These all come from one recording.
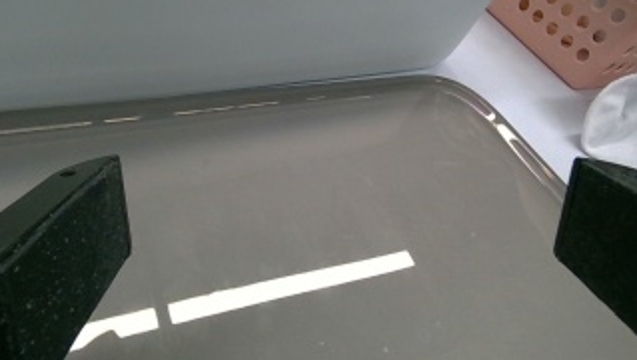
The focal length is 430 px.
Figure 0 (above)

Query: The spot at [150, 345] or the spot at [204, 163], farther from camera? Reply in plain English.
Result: I think the spot at [204, 163].
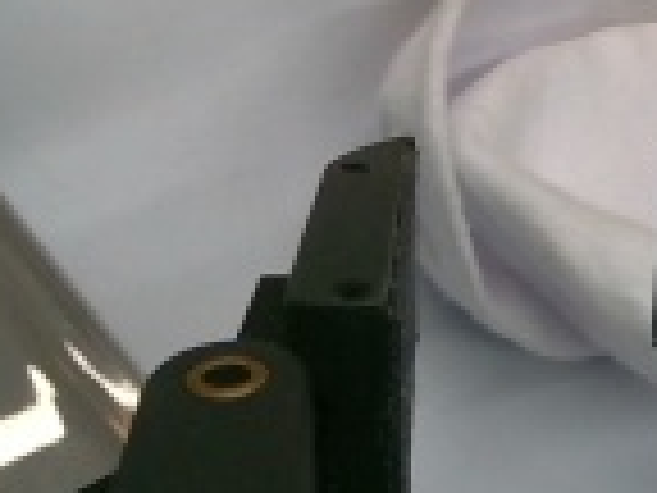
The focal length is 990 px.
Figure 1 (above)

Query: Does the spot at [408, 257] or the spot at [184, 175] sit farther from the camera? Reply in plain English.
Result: The spot at [184, 175] is the farther one.
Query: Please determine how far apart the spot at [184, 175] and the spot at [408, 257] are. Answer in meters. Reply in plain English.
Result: Approximately 0.077 meters.
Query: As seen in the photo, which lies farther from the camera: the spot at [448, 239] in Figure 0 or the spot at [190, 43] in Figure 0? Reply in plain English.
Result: The spot at [448, 239] in Figure 0 is deeper.
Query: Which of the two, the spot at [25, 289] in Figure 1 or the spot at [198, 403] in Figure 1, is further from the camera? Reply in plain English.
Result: the spot at [25, 289] in Figure 1
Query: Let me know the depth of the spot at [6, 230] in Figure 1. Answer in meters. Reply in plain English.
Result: Roughly 0.147 meters from the viewpoint.
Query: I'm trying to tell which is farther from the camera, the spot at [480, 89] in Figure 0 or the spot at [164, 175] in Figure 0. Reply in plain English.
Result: The spot at [480, 89] in Figure 0, it's more distant.
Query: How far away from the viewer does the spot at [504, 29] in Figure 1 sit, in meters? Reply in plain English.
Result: Roughly 0.185 meters.
